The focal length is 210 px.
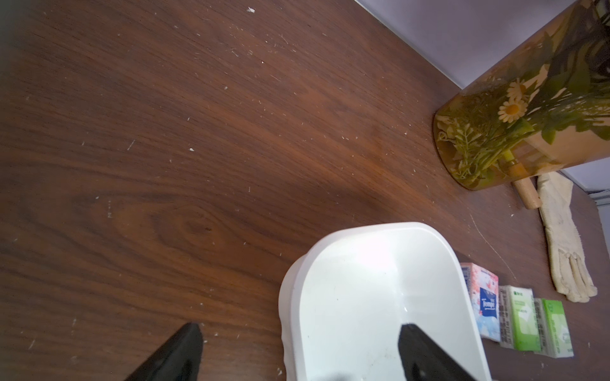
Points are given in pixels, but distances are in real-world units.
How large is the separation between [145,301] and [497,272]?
445mm

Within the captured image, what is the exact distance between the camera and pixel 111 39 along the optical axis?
179 millimetres

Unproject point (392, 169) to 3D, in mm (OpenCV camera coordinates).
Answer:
(115, -47, 282)

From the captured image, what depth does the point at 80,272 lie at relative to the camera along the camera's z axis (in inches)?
5.45

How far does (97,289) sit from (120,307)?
0.060 ft

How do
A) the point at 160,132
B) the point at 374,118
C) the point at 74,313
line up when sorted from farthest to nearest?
the point at 374,118, the point at 160,132, the point at 74,313

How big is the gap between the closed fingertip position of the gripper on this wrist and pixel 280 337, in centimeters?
9.9

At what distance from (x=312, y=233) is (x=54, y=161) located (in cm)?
19.8

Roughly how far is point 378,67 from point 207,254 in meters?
0.335

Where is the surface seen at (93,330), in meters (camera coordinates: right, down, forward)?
(-0.134, 0.072, 0.135)

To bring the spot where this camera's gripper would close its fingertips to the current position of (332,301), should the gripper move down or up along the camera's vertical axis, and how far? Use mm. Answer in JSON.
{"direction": "down", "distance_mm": 32}

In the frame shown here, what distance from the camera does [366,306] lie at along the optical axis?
214 mm

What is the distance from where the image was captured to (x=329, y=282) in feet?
0.669

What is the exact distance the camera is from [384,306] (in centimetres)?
22.3

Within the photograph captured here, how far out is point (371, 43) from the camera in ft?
1.073

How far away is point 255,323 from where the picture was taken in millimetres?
173

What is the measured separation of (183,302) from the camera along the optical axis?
0.157 metres

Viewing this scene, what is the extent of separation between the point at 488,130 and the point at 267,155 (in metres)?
0.288

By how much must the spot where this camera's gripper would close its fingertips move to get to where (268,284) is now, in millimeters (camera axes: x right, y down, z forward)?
(-31, 12, 88)

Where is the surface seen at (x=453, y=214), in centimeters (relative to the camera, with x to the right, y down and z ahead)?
(21.7, 1.0, 31.3)

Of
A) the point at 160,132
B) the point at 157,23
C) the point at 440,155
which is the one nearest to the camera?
the point at 160,132

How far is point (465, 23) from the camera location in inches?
13.59

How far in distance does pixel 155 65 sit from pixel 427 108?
36.9 centimetres

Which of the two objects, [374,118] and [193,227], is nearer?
[193,227]

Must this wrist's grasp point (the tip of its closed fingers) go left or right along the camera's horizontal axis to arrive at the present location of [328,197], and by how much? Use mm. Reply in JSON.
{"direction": "right", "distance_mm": 25}

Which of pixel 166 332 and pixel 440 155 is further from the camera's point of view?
pixel 440 155

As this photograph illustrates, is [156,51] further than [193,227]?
Yes
